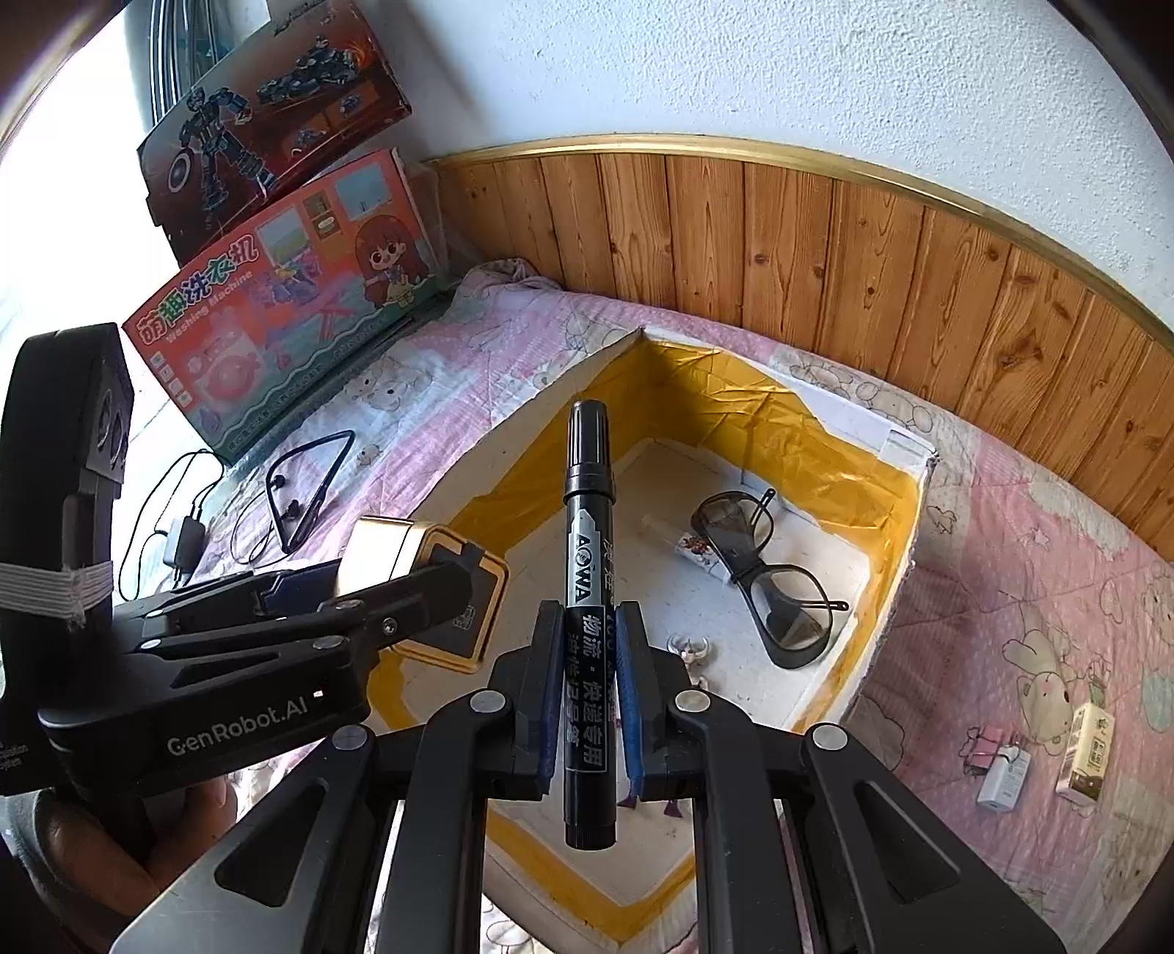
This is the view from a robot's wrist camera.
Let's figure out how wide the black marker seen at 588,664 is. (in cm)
1.3 centimeters
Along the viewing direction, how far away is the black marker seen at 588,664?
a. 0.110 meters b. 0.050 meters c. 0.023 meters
a. 0.110 meters
